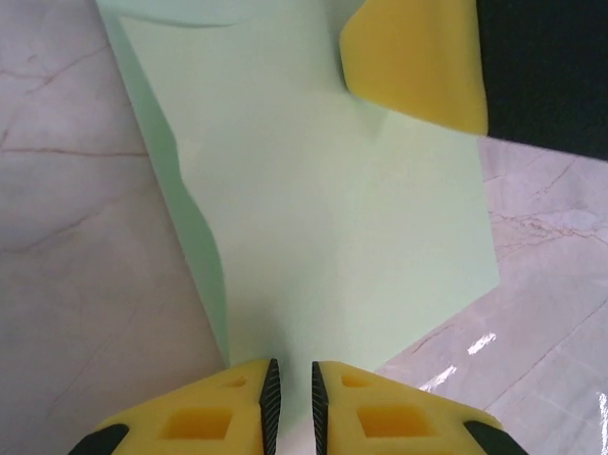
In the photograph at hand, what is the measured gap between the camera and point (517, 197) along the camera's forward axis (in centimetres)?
13.8

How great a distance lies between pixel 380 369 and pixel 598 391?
132mm

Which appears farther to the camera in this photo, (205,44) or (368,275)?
(368,275)

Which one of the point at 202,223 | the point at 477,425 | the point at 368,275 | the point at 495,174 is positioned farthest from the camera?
the point at 495,174

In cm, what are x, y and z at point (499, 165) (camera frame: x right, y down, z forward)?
(6.3, -2.0, 13.1)

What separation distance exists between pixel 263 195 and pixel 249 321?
0.03 metres

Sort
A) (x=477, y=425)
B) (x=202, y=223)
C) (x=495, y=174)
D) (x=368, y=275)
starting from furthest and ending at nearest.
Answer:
(x=495, y=174), (x=368, y=275), (x=202, y=223), (x=477, y=425)

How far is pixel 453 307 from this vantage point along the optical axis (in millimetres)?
126

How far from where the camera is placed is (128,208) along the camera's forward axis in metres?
0.07

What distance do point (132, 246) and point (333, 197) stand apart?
48mm

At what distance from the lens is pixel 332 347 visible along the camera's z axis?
10.3cm

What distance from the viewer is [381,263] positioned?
0.357 ft

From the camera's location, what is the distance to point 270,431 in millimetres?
84

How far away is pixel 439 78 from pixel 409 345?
0.08 meters

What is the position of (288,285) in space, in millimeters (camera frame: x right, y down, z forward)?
(-4, 14, 95)

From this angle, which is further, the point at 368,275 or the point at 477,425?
the point at 368,275

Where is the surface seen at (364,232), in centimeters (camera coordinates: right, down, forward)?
(1.6, 0.1, 10.5)

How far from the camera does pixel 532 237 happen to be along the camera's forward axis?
0.14 metres

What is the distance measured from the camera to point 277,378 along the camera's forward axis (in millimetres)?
91

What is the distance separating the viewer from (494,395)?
14.0 cm

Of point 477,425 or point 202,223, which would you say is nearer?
point 477,425

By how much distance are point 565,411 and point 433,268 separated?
0.344 feet

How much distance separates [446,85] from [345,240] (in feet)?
0.15
